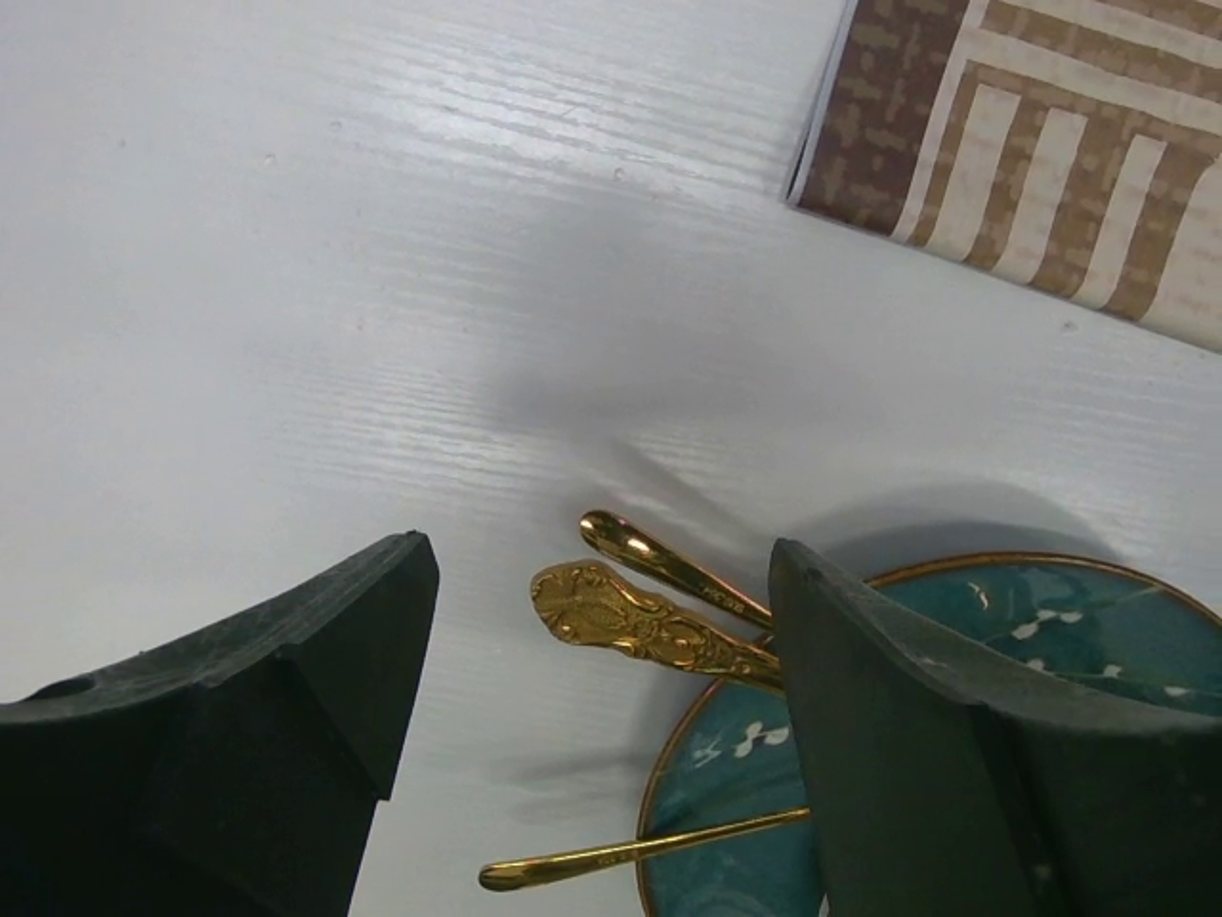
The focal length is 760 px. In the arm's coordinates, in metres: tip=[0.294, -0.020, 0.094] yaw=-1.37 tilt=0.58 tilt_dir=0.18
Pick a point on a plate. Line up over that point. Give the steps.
Plate: pixel (1085, 616)
Where the gripper would land: (598, 432)
Gap right in the picture ≈ 0.150 m
Gap up in the picture ≈ -0.053 m
Picture right, in the arm's axes = (cos(yaw), sin(yaw)) = (cos(-1.37), sin(-1.37)) = (0.199, -0.980)
Picture up, in the arm's axes = (-sin(yaw), cos(yaw)) = (0.980, 0.199)
Move = gap right × picture right + gap up × picture up = 0.150 × (0.199, -0.980) + (-0.053) × (0.980, 0.199) = (-0.022, -0.158) m
Target = tip + move = (0.294, -0.020) + (-0.022, -0.158) = (0.272, -0.178) m
Distance to move = √((-0.022)² + (-0.158)²) = 0.160 m
Lined up to begin with (within 0.02 m)? 0.160 ≥ 0.02, so no
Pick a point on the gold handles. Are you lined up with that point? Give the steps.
Gold handles: pixel (640, 621)
Where the gripper would land: (598, 432)
Gap right in the picture ≈ 0.012 m
Gap up in the picture ≈ -0.045 m
Picture right, in the arm's axes = (cos(yaw), sin(yaw)) = (cos(-1.37), sin(-1.37)) = (0.199, -0.980)
Picture up, in the arm's axes = (-sin(yaw), cos(yaw)) = (0.980, 0.199)
Move = gap right × picture right + gap up × picture up = 0.012 × (0.199, -0.980) + (-0.045) × (0.980, 0.199) = (-0.042, -0.021) m
Target = tip + move = (0.294, -0.020) + (-0.042, -0.021) = (0.252, -0.041) m
Distance to move = √((-0.042)² + (-0.021)²) = 0.047 m
Lined up (within 0.02 m)? 0.047 ≥ 0.02, so no
